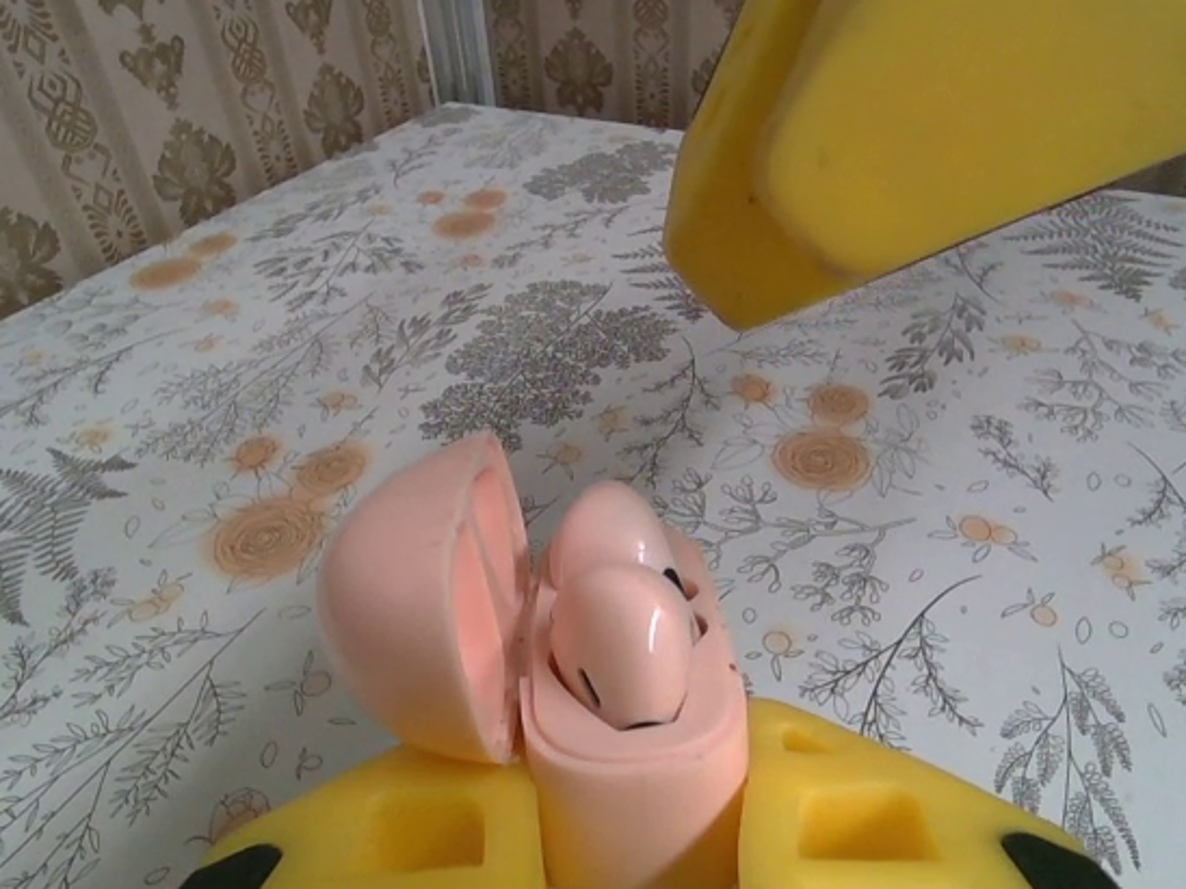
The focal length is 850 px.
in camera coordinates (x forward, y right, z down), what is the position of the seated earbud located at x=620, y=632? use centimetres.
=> (7.2, 0.0, 1.7)
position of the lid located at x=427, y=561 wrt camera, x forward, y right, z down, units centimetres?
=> (6.9, -1.6, 1.0)
